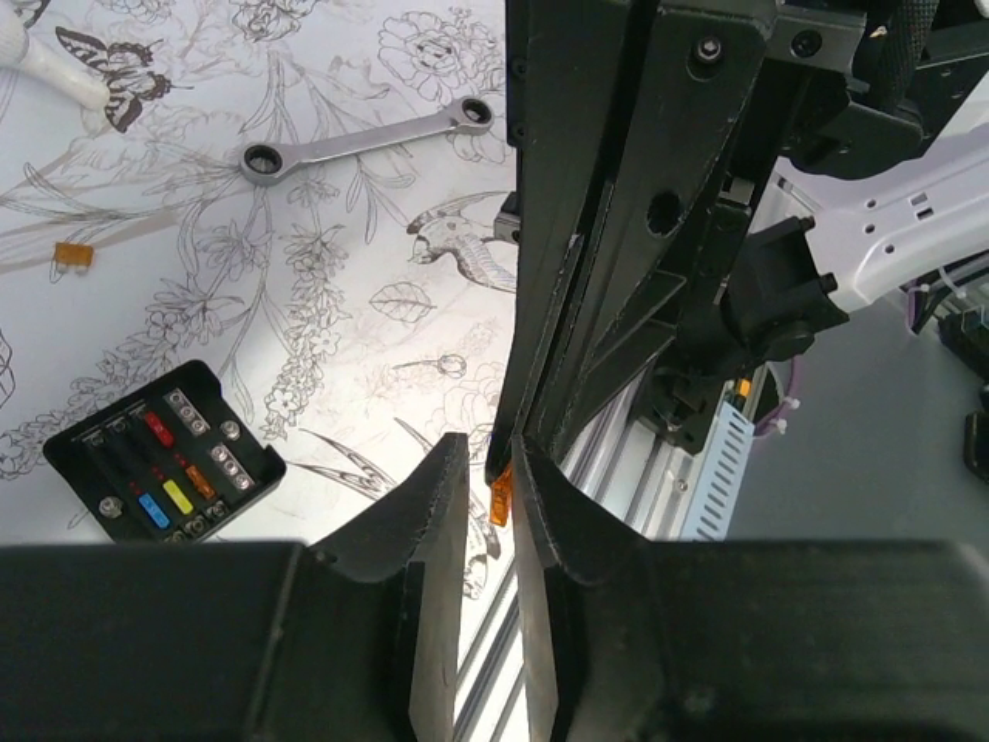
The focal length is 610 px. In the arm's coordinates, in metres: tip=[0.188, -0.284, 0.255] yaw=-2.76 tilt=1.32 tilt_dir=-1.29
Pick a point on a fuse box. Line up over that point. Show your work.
Fuse box: pixel (163, 449)
Where the gripper would land: (323, 562)
Gap right in the image ≈ -0.095 m
Gap up in the image ≈ 0.051 m
Image right, in the arm's axes = (cos(yaw), sin(yaw)) = (cos(-2.76), sin(-2.76)) = (-0.928, -0.372)
Image up, in the arm's axes = (-sin(yaw), cos(yaw)) = (0.372, -0.928)
Move = gap right * image right + gap up * image up = -0.095 * (-0.928, -0.372) + 0.051 * (0.372, -0.928) = (0.107, -0.012) m
New position = tip + move = (0.188, -0.284) + (0.107, -0.012) = (0.295, -0.296) m
Distance to move = sqrt(0.107^2 + (-0.012)^2) = 0.108 m
Lined up to begin with (within 0.02 m)? 0.108 >= 0.02, so no
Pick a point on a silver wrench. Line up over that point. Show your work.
Silver wrench: pixel (363, 139)
Where the gripper would land: (323, 562)
Gap right in the image ≈ -0.008 m, after correcting for the viewing angle (in raw pixels, the point is right of the landing spot)
Gap up in the image ≈ 0.324 m
Image right, in the arm's axes = (cos(yaw), sin(yaw)) = (cos(-2.76), sin(-2.76)) = (-0.928, -0.372)
Image up, in the arm's axes = (-sin(yaw), cos(yaw)) = (0.372, -0.928)
Move = gap right * image right + gap up * image up = -0.008 * (-0.928, -0.372) + 0.324 * (0.372, -0.928) = (0.128, -0.298) m
New position = tip + move = (0.188, -0.284) + (0.128, -0.298) = (0.316, -0.582) m
Distance to move = sqrt(0.128^2 + (-0.298)^2) = 0.324 m
Lined up to begin with (within 0.02 m)? 0.324 >= 0.02, so no
